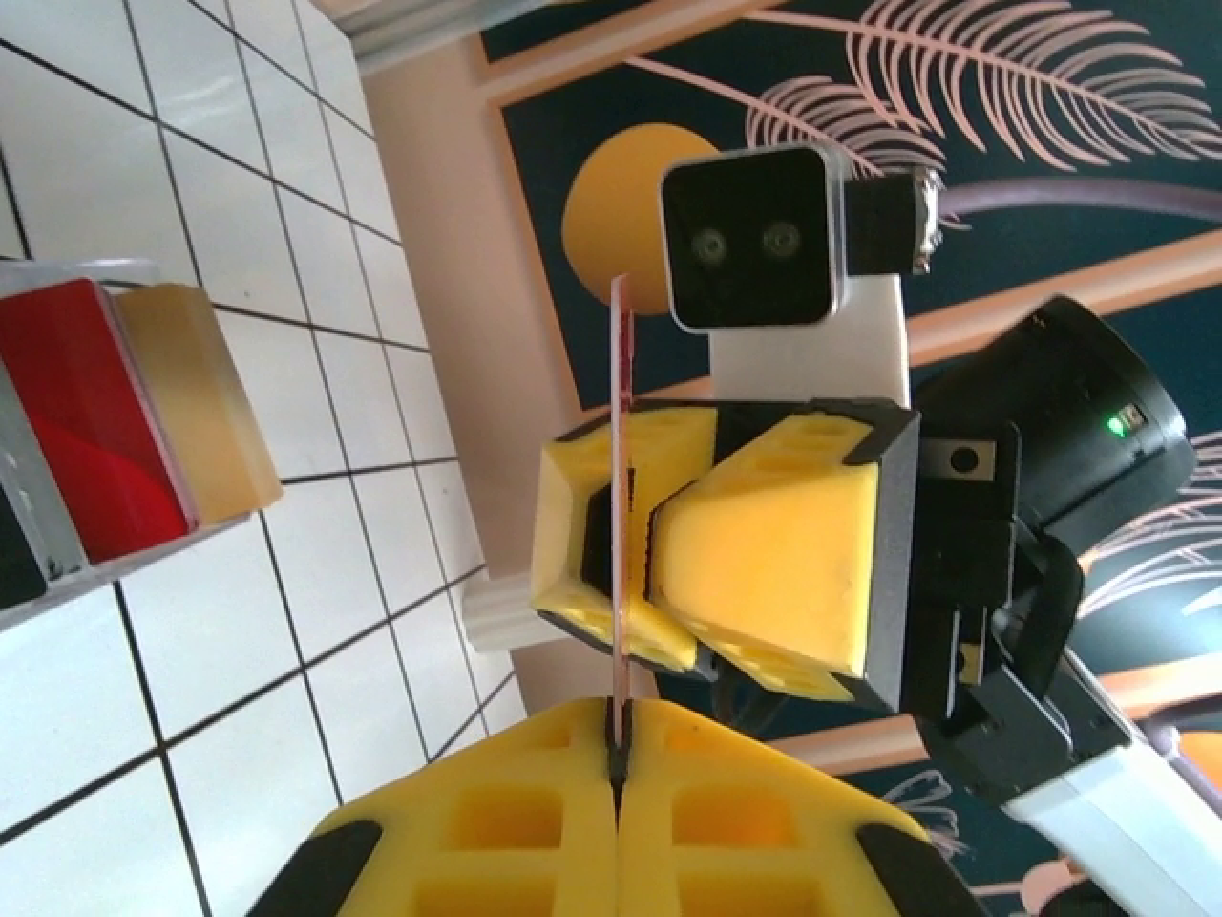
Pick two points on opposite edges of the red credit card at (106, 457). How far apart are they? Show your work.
True size ~ 8.6 cm
Edge pixels: (40, 291), (142, 548)
Size in the image = sqrt((142 - 40)**2 + (548 - 291)**2) = 277 px
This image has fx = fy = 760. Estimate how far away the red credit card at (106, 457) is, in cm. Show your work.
Depth = focal length * true size / size in the image = 760 * 8.6 / 277 = 23.6 cm
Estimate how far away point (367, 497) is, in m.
0.510
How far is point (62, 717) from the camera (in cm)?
26.5
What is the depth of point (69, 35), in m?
0.351
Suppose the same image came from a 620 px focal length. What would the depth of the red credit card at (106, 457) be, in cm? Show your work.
Depth = focal length * true size / size in the image = 620 * 8.6 / 277 = 19.2 cm
